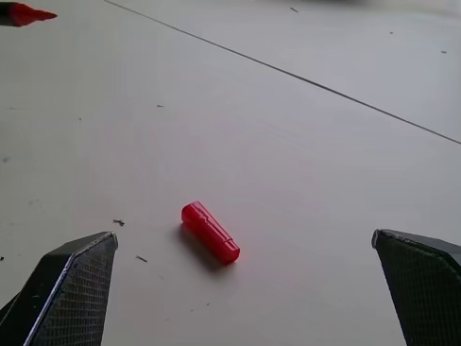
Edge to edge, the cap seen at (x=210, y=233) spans 1.2 centimetres.
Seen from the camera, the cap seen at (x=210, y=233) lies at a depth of 16.8 centimetres.
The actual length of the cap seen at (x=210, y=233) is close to 3.5 centimetres.
